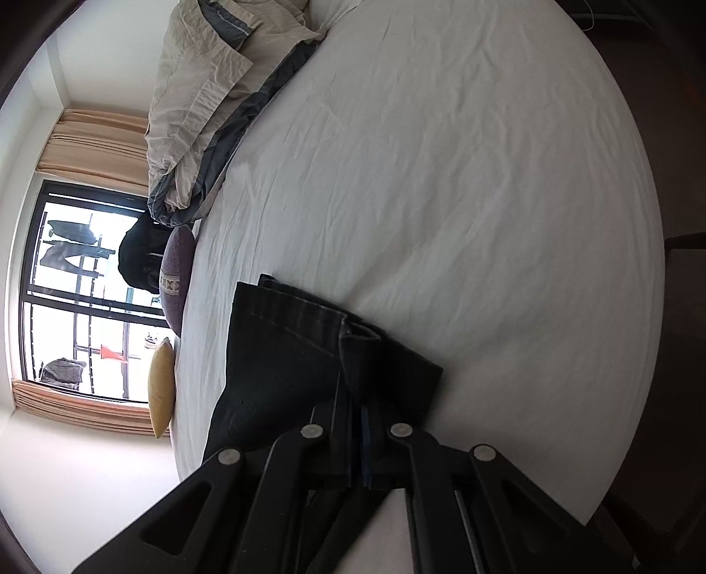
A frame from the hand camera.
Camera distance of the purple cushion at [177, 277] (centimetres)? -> Depth: 84.0 centimetres.
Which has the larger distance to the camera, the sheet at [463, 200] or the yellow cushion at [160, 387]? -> I think the yellow cushion.
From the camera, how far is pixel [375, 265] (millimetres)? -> Approximately 135 millimetres.
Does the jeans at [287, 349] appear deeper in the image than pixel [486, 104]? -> Yes.
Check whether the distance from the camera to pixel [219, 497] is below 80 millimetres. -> Yes.
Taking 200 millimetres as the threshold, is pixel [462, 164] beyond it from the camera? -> No.
